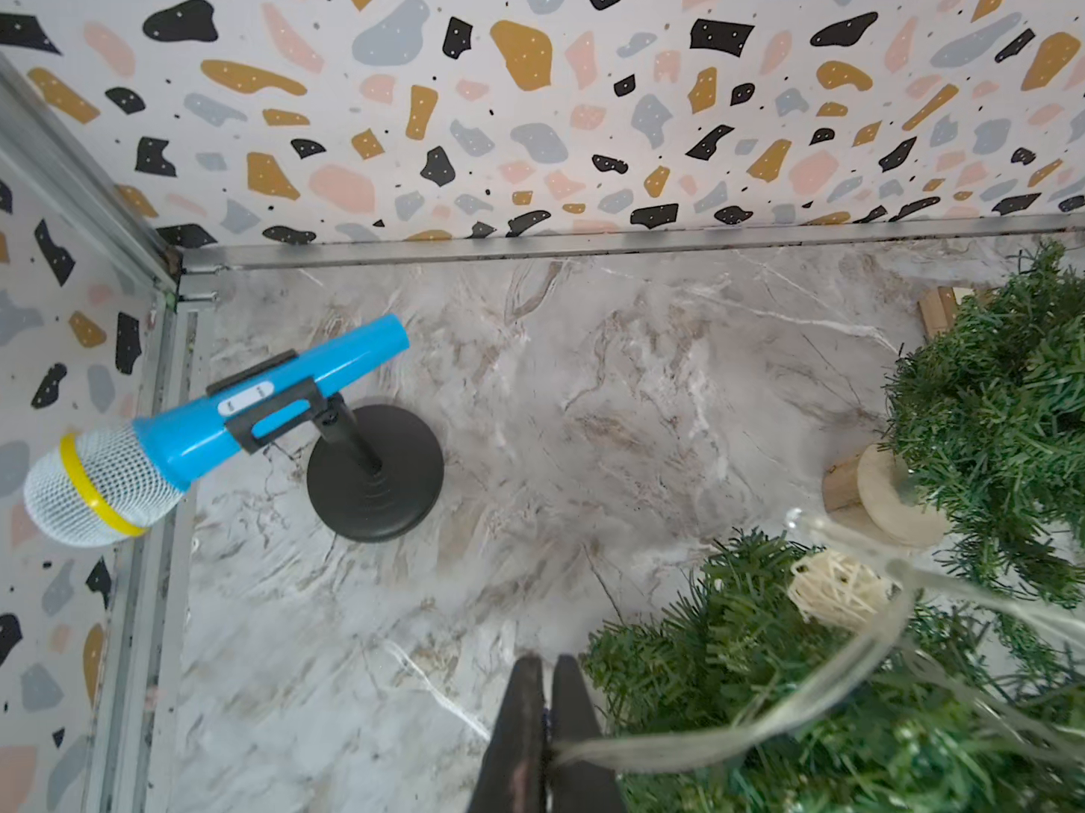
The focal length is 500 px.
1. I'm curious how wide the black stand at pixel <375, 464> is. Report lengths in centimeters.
11.3
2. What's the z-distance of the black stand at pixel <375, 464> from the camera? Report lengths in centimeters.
41.6
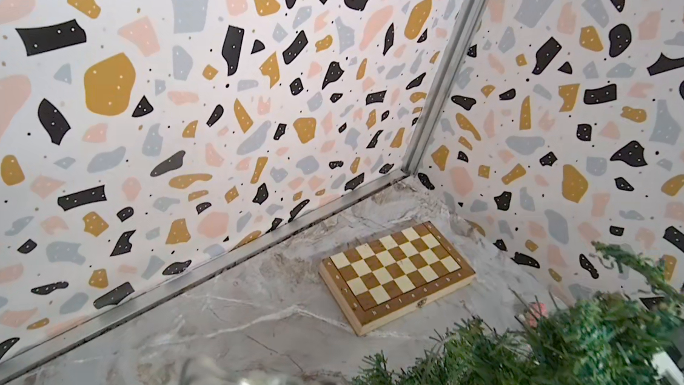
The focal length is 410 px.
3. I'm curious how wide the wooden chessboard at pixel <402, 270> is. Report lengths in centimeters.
12.3
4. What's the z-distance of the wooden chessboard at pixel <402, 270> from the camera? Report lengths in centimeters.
67.7
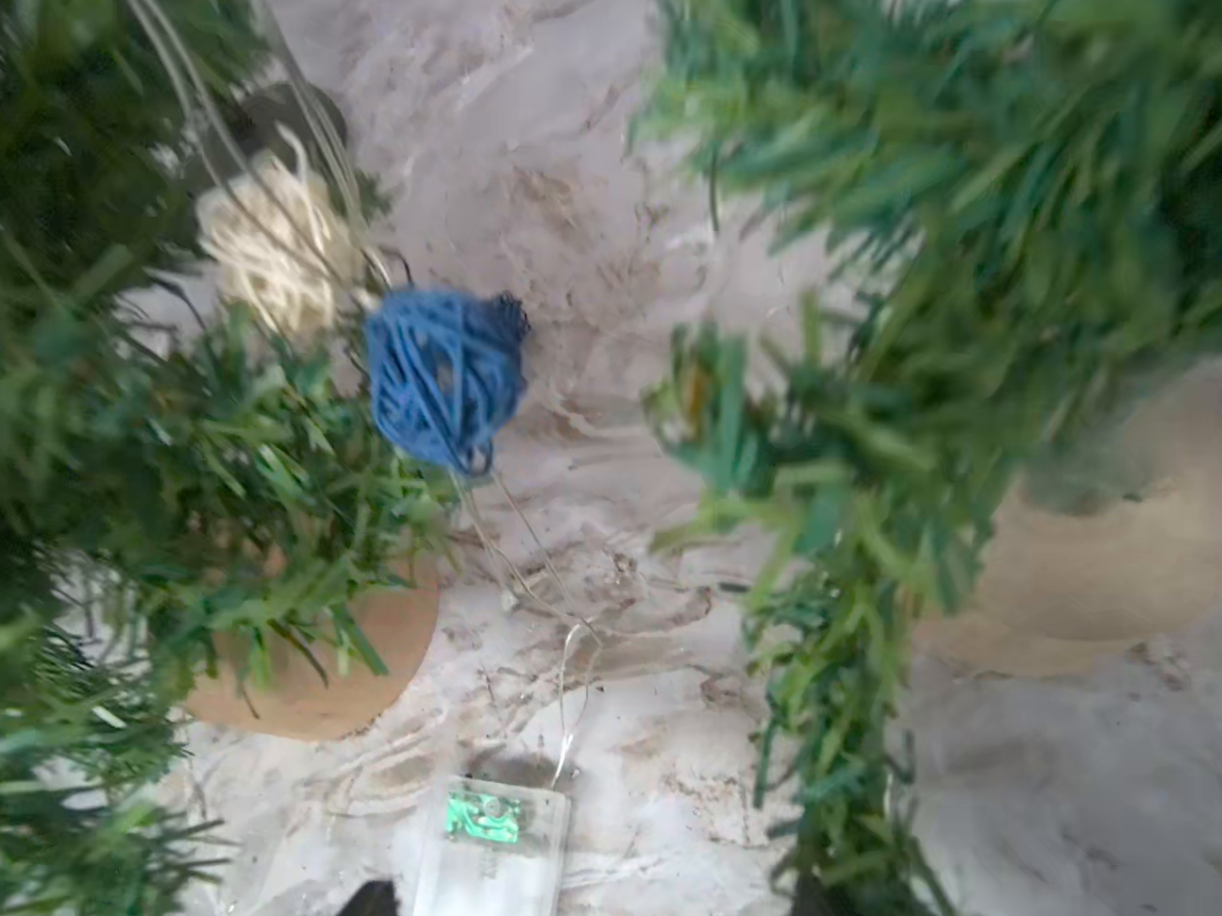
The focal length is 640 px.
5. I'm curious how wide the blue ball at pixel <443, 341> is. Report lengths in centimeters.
2.9
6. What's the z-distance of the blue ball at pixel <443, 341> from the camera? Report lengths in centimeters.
11.4
